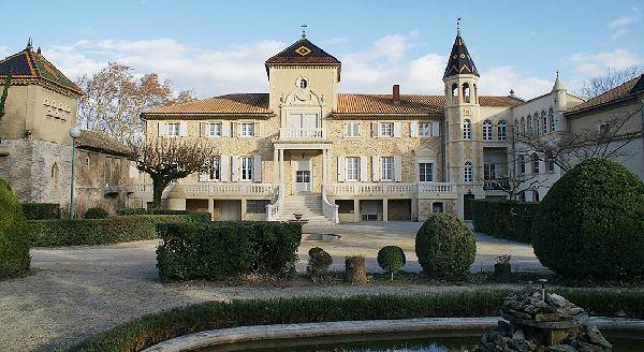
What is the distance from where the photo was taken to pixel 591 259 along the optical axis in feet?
33.7

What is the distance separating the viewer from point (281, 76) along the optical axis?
36469mm

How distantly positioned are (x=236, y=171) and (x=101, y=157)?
9.42m

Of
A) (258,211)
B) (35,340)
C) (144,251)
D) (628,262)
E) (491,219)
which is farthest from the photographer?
(258,211)

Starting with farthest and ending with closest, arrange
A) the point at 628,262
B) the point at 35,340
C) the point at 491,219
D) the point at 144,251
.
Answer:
the point at 491,219 → the point at 144,251 → the point at 628,262 → the point at 35,340

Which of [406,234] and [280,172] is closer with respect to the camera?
[406,234]

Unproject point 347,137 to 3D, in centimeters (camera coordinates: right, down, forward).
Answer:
(181, -274, 3641)

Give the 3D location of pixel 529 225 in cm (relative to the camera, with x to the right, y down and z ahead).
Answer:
(829, 199, 2023)

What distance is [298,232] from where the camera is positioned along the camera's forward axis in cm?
1150

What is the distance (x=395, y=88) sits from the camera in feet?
127

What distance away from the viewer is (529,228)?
20.2 metres

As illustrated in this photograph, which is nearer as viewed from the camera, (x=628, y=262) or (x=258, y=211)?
(x=628, y=262)

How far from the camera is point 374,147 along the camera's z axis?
120ft

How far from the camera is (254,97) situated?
1531 inches

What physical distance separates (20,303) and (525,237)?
17.6 metres

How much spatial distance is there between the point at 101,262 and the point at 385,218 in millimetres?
22003

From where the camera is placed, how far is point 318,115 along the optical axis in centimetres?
3634

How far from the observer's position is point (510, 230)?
21.5 metres

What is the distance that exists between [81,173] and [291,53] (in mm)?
16503

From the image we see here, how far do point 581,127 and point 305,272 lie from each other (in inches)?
953

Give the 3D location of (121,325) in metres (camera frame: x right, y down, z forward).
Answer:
(-2.73, 2.04, 6.92)

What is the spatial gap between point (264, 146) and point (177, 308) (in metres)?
28.5

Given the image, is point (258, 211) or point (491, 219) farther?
point (258, 211)
